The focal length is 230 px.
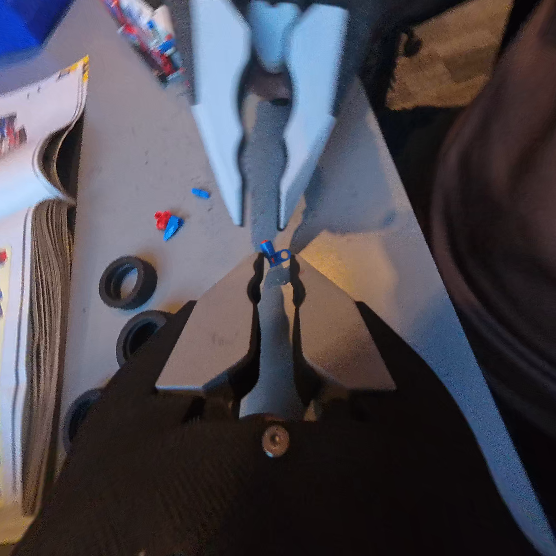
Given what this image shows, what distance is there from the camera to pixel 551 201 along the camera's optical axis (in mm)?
104

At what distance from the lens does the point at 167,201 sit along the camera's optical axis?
21.3 centimetres

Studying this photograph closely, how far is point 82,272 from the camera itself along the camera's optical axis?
214mm

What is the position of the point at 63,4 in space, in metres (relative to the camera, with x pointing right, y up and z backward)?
(-0.370, 0.471, -0.402)

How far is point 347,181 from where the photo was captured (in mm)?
173

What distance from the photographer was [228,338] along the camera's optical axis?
0.078 metres

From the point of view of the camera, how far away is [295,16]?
0.118 metres

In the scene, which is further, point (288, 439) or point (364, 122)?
point (364, 122)

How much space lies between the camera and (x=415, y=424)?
5.6 cm

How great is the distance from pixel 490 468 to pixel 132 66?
19.45 inches

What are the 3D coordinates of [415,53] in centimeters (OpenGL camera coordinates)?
(61.4, 100.7, -104.5)

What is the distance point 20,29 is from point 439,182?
2.109 feet

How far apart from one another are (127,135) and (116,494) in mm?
322

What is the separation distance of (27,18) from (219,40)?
529mm

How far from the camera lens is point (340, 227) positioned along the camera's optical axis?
164 mm

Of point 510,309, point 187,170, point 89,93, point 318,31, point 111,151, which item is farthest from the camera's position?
point 89,93

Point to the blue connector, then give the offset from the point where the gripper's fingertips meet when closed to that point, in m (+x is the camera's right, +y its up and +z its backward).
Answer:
[274,255], offset (-0.002, -0.001, 0.004)

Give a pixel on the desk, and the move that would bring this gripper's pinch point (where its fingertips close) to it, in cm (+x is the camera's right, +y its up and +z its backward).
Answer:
(126, 168), offset (-15.7, 9.8, -8.9)

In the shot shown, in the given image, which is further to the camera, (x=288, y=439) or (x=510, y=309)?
(x=510, y=309)
